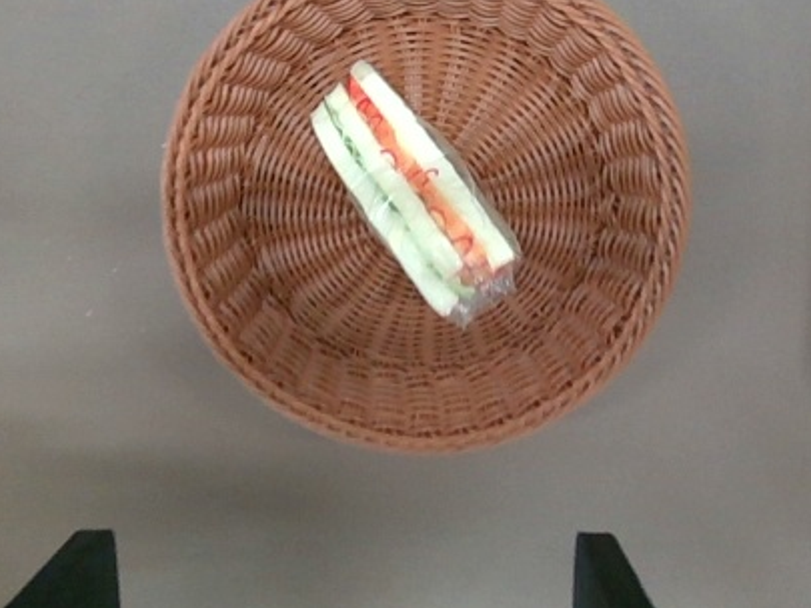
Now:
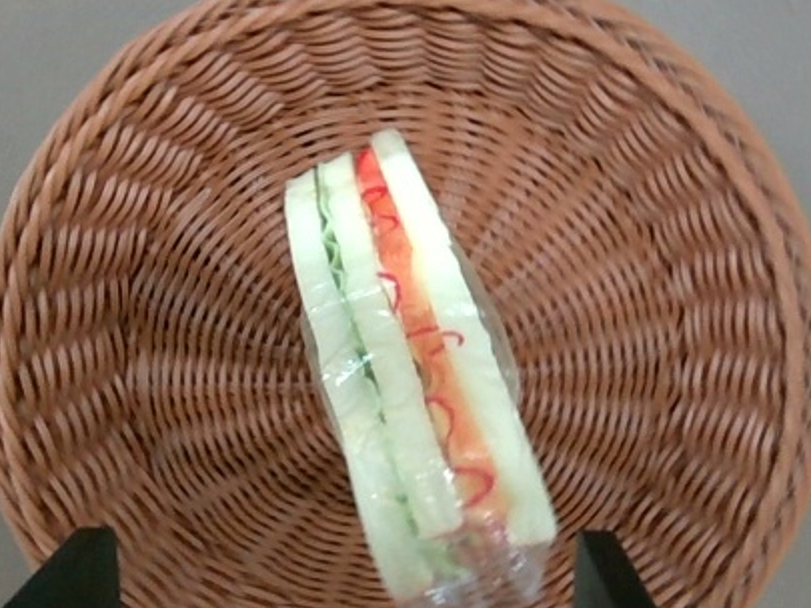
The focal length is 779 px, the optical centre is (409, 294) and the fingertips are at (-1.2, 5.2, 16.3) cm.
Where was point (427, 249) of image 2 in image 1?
[402, 126]
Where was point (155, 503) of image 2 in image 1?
[303, 336]
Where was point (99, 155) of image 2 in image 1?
[199, 139]
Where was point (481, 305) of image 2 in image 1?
[442, 147]
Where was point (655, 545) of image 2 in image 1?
[615, 258]
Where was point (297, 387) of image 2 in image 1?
[361, 236]
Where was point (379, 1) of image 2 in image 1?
out of view
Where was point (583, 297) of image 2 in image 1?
[517, 118]
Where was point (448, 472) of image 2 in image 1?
[449, 243]
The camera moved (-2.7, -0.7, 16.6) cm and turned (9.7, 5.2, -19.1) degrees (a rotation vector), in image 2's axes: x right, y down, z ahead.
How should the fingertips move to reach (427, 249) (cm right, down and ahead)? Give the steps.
Match in image 1: (402, 126)
Lens distortion: small
Corrected for the turn = (402, 126) rotated by (-9.7, -5.2, 19.1) degrees = (366, 253)
Disparity in x = 366 - 427 = -61 px
Pixels from centre = 366 - 409 = -43 px
Depth = (focal length · move right - pixels from centre · move ahead) / disparity = (779 · (-2.7) - (-43) · 16.6) / (-61) = (-2103.3 - (-713.8)) / (-61) = -1389.5 / (-61) = 22.8 cm
Right of the camera = (x - centre x) · depth / focal length = (427 - 409) · 22.8 / 779 = 0.5 cm
Down from the camera = (y - centre y) · depth / focal length = (249 - 294) · 22.8 / 779 = -1.3 cm
Offset = (right, down, depth) - fingertips = (0.5, -1.3, 22.8) - (-1.2, 5.2, 16.3) = (1.7, -6.5, 6.5) cm
Would the fingertips close on that exact spot? no
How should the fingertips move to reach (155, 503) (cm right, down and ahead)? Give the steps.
Match in image 1: (303, 336)
Lens distortion: small
Corrected for the turn = (303, 336) rotated by (-9.7, -5.2, 19.1) degrees = (198, 419)
Disparity in y = 419 - 503 = -84 px
Pixels from centre = 419 - 294 = 125 px
Depth = (focal length · move down - pixels from centre · move ahead) / disparity = (779 · (-0.7) - 125 · 16.6) / (-84) = (-545.3 - 2075) / (-84) = -2620.3 / (-84) = 31.2 cm
Right of the camera = (x - centre x) · depth / focal length = (155 - 409) · 31.2 / 779 = -10.2 cm
Down from the camera = (y - centre y) · depth / focal length = (503 - 294) · 31.2 / 779 = 8.4 cm
Offset = (right, down, depth) - fingertips = (-10.2, 8.4, 31.2) - (-1.2, 5.2, 16.3) = (-9.0, 3.2, 14.9) cm
Would the fingertips close on that exact spot? no
